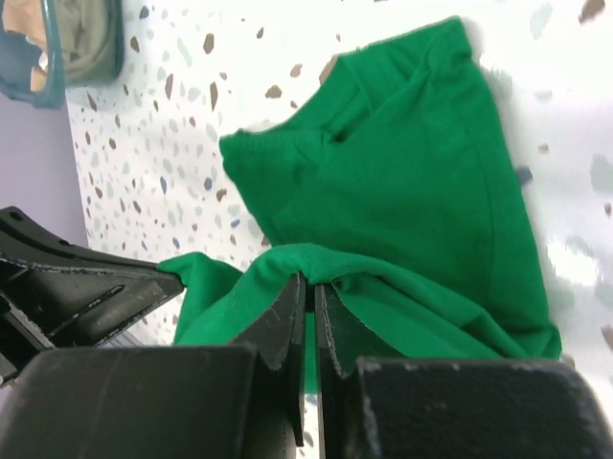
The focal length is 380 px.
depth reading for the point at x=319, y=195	28.9 cm
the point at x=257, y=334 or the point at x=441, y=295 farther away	the point at x=441, y=295
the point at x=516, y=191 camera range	21.3 cm
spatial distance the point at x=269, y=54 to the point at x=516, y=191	21.3 cm
